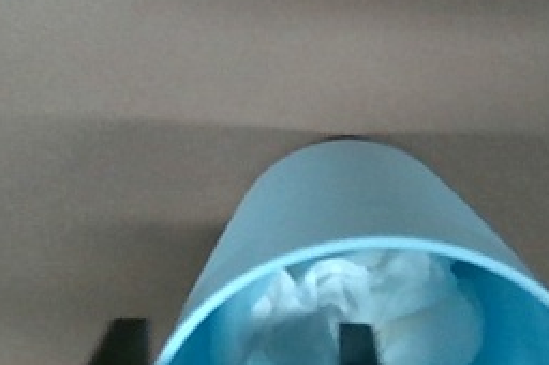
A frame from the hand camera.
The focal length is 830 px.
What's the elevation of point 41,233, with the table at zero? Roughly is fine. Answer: 0 millimetres
